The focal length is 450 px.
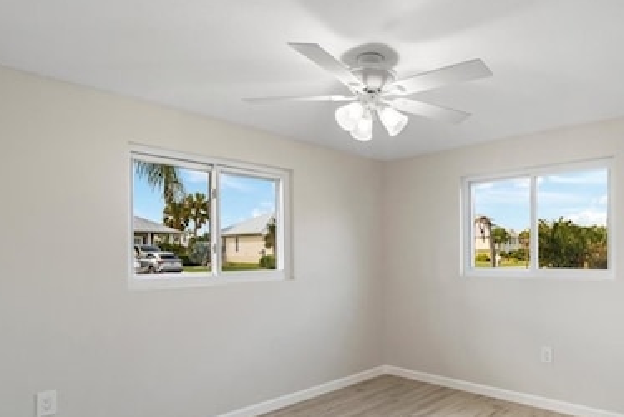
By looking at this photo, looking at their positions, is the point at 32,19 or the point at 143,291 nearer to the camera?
the point at 32,19

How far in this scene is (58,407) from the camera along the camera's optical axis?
274 centimetres

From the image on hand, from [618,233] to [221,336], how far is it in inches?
120

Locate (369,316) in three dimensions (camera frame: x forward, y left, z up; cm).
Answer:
(449, -61, -112)

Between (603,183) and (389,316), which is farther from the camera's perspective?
(389,316)

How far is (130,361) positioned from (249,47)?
206 centimetres

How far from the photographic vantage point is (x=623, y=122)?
10.1ft

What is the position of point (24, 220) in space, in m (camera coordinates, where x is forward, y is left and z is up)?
(2.78, 1.53, -0.09)

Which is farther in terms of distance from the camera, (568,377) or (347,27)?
(568,377)

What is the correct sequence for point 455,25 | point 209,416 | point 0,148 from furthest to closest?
point 209,416 → point 0,148 → point 455,25

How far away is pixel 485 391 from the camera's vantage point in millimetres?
3688

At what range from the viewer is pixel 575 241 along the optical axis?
331 centimetres

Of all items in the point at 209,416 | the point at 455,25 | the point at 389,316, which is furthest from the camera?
the point at 389,316

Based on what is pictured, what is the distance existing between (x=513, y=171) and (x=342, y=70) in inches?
91.5

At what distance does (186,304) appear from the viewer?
3.32 meters

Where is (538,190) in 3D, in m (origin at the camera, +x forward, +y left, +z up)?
(3.60, -1.93, 0.16)

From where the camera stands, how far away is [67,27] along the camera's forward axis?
7.72ft

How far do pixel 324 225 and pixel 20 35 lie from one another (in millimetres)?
2462

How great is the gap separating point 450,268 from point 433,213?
0.56 m

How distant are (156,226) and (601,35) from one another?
2906mm

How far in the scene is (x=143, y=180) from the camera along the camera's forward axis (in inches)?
131

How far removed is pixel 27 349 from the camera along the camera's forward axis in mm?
2705

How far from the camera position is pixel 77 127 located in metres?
3.02
